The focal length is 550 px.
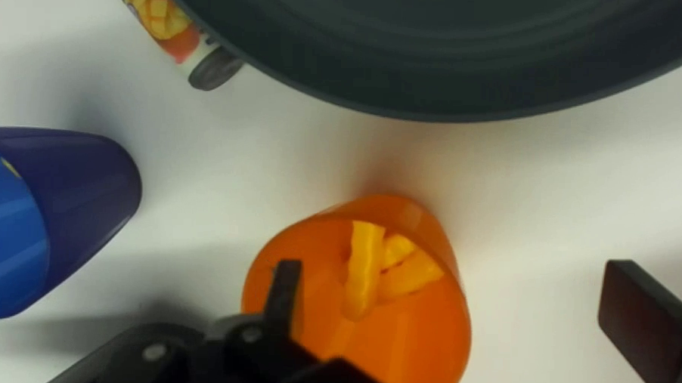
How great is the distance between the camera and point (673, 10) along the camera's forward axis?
167mm

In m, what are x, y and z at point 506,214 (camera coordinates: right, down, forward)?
(0.072, 0.010, 0.240)

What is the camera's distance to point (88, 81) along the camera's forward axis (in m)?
0.277

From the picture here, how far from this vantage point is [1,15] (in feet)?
0.923

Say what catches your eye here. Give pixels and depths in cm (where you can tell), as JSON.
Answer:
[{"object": "grey plate", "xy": [463, 18], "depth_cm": 19.8}, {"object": "orange cup", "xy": [413, 339]}]

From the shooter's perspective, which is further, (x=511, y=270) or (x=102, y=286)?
(x=102, y=286)

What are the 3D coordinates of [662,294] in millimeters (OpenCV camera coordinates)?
(78, 25, 133)

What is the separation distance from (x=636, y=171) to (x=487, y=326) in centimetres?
9.3

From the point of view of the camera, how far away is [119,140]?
281mm

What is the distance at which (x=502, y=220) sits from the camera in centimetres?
24.1

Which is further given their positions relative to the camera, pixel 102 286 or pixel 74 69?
pixel 102 286

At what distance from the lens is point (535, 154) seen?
9.10 inches

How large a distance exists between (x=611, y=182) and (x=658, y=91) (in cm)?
3.9

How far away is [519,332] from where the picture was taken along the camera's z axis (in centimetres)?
25.3

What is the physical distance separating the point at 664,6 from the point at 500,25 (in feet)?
0.161

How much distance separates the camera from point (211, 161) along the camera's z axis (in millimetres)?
270

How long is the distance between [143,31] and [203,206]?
0.087 metres

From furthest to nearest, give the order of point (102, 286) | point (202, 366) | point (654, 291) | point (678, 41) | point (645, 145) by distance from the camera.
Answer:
1. point (102, 286)
2. point (645, 145)
3. point (678, 41)
4. point (654, 291)
5. point (202, 366)
